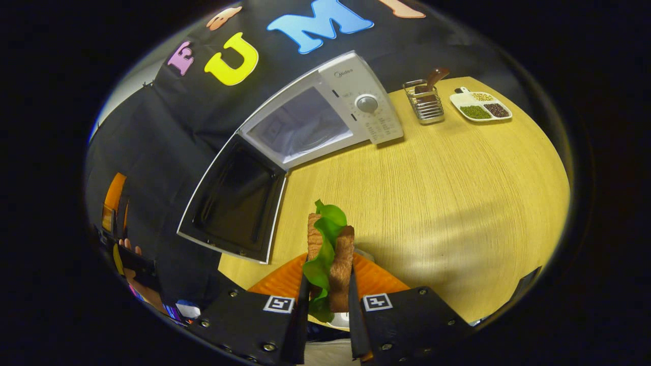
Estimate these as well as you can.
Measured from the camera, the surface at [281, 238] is 0.395 meters away.
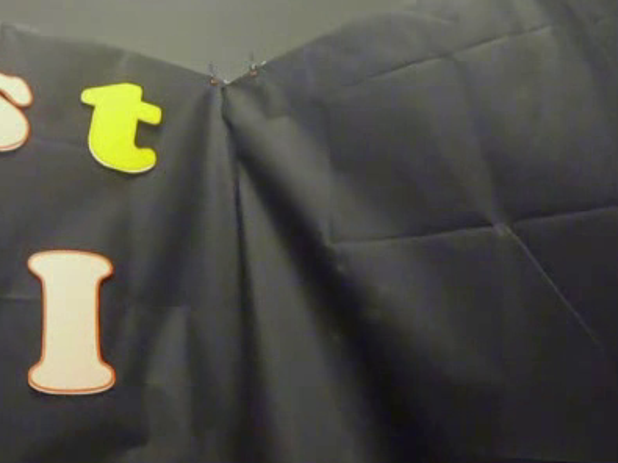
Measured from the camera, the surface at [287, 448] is 0.812 meters away.
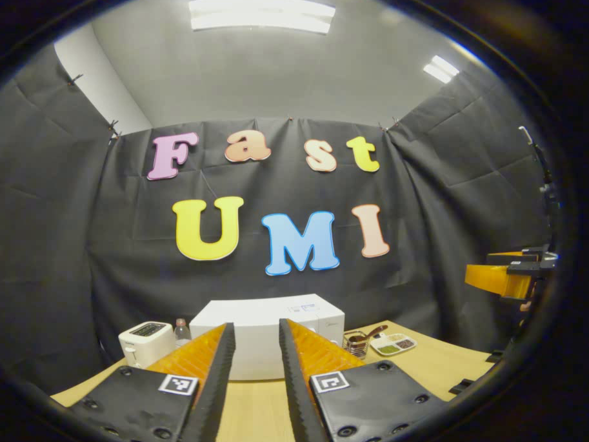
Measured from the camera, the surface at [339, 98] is 2.178 meters away.
